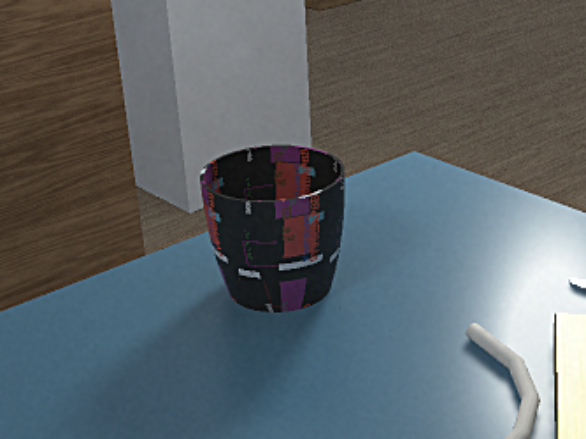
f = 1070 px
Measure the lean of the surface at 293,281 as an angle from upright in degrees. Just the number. 11
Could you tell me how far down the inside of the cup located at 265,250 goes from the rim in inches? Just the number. 2
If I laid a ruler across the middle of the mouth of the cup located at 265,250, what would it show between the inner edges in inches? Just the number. 2
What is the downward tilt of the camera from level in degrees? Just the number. 25
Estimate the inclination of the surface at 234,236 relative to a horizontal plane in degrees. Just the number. 85
